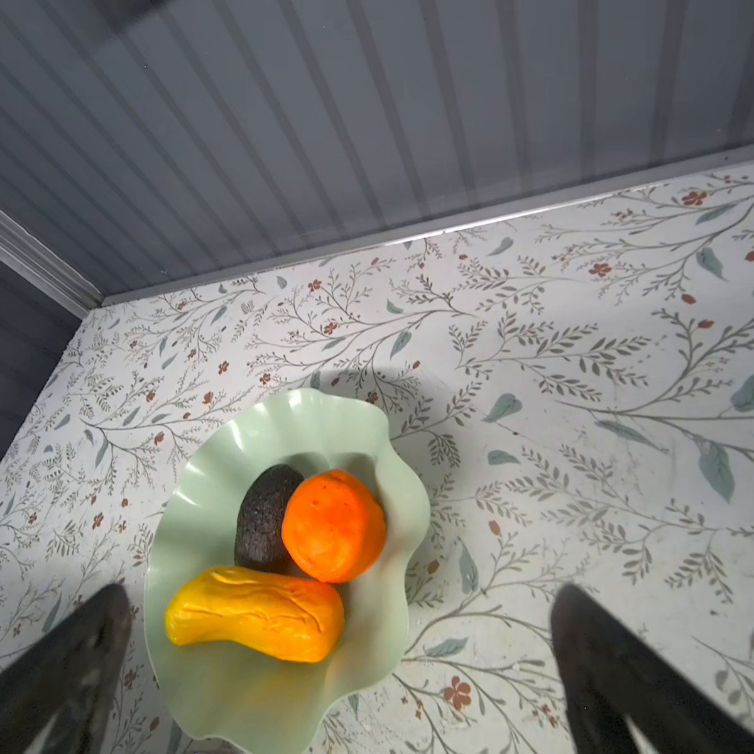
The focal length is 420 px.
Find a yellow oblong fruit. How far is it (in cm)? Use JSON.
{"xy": [278, 614], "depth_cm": 27.6}
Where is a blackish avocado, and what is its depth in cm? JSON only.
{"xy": [261, 551], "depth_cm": 31.9}
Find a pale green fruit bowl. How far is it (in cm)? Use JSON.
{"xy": [244, 697], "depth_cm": 26.9}
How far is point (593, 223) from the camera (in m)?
0.383
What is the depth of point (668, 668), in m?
0.067
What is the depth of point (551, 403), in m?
0.320
